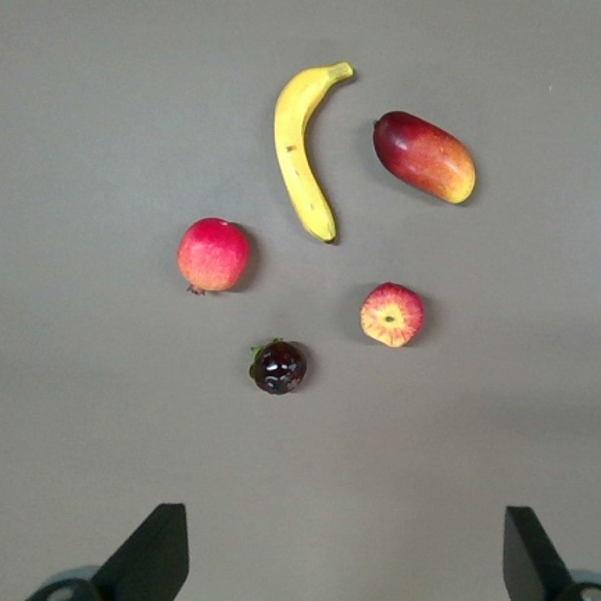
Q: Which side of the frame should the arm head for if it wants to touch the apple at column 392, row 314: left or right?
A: right
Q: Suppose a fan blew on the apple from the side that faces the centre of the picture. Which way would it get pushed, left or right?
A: right
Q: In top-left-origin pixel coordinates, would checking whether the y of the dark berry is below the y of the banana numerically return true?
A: no
